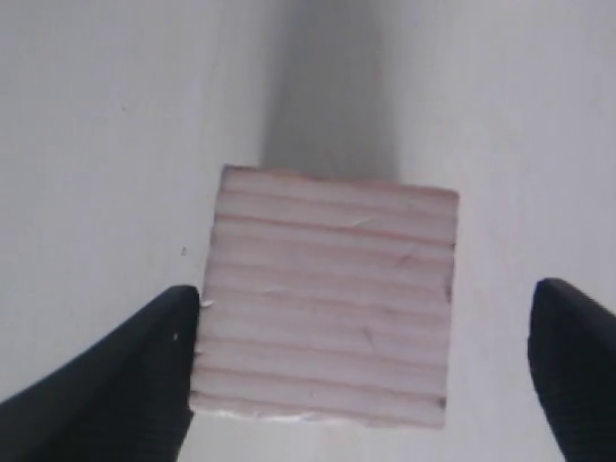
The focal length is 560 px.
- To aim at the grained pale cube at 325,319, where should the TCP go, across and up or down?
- 9 mm to the left, then 7 mm up
